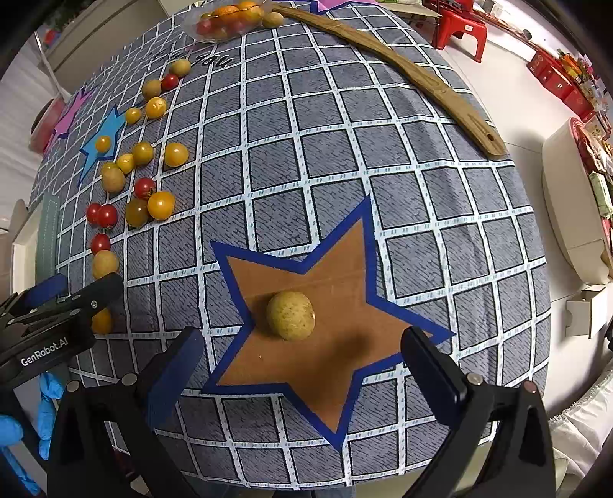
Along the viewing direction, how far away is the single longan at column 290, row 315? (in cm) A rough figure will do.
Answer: 14 centimetres.
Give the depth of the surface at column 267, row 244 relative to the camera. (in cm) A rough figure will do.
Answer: 17 centimetres.
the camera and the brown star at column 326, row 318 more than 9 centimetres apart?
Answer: Yes.
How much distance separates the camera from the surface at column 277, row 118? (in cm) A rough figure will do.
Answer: 18 centimetres.
